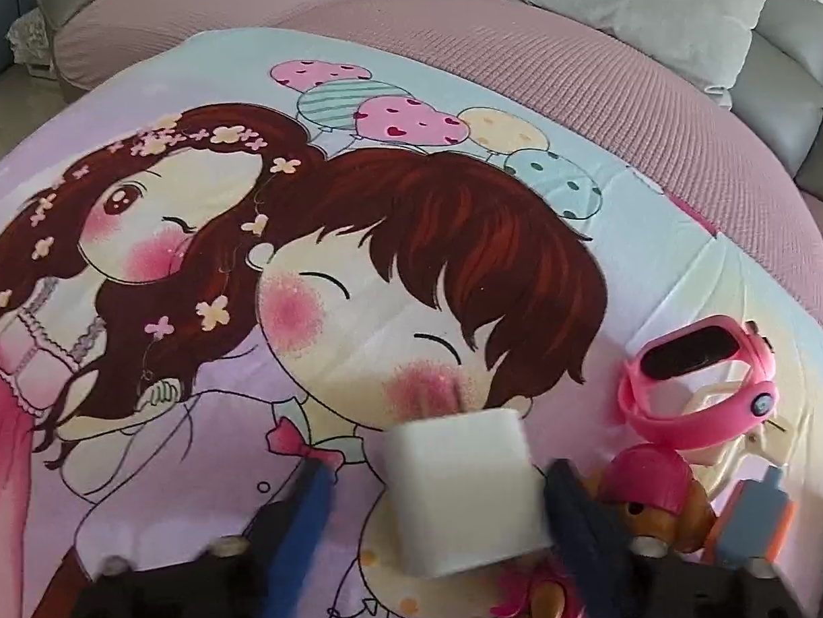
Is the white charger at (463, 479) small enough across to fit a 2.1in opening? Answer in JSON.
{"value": true}

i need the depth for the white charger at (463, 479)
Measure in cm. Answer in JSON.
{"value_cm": 10.4}

